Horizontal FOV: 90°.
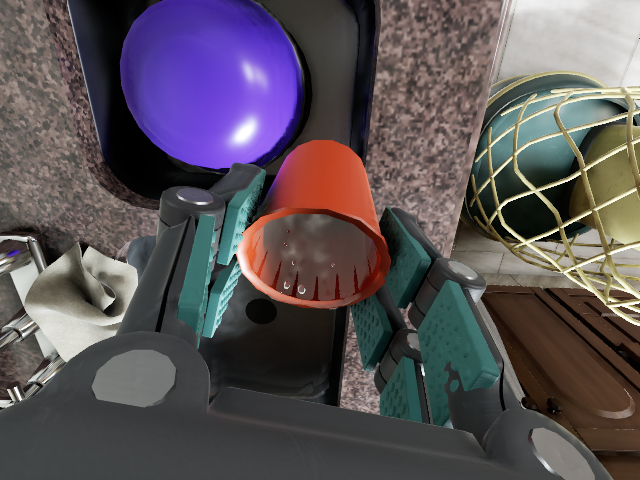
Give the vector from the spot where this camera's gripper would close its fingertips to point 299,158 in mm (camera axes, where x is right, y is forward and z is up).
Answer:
(-5, 4, 41)

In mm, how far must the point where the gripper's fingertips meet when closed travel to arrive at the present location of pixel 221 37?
232

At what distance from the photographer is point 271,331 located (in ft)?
2.046

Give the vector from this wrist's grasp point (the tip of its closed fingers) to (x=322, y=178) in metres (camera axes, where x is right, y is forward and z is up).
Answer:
(0.005, -0.013, 0.029)

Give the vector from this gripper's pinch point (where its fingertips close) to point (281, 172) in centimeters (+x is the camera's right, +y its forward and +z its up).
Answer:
(-1.2, 0.5, 3.5)

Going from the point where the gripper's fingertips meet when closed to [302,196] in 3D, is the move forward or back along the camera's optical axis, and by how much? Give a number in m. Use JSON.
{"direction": "back", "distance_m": 0.023}

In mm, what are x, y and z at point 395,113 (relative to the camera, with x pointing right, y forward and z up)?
(72, 303, 120)

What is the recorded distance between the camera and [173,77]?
26.8 cm

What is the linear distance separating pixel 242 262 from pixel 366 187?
0.188ft

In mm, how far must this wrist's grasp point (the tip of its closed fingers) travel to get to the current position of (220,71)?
217

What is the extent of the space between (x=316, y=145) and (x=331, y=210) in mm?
51

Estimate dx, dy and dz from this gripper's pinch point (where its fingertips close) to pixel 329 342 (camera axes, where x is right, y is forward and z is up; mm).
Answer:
(23, 506, -197)

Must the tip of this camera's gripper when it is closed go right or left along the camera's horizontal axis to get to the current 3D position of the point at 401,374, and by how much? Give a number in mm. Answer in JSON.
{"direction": "right", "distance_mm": 28}

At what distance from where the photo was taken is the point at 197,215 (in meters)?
0.077

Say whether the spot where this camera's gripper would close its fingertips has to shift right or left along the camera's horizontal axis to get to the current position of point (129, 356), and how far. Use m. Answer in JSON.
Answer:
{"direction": "left", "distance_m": 0.018}

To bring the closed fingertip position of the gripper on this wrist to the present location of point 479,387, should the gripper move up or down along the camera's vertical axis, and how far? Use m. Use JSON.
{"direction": "down", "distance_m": 0.021}

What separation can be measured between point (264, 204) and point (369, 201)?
0.040m

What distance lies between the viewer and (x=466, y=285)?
0.088m

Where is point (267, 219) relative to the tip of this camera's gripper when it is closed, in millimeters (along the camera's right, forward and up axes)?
(-13, -24, 14)

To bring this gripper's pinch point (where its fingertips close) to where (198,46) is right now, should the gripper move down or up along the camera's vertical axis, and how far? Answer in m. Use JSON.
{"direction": "up", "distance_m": 0.165}
